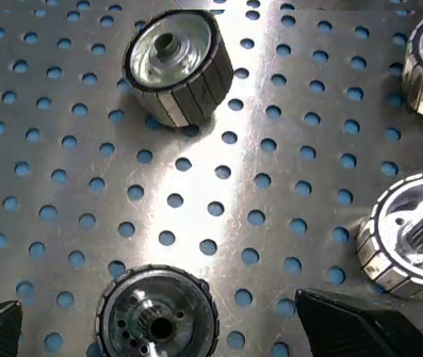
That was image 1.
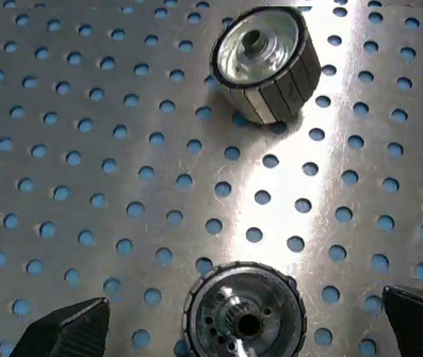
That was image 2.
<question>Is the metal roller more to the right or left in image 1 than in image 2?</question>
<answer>Left</answer>
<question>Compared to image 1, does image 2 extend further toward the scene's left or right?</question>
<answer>Left</answer>
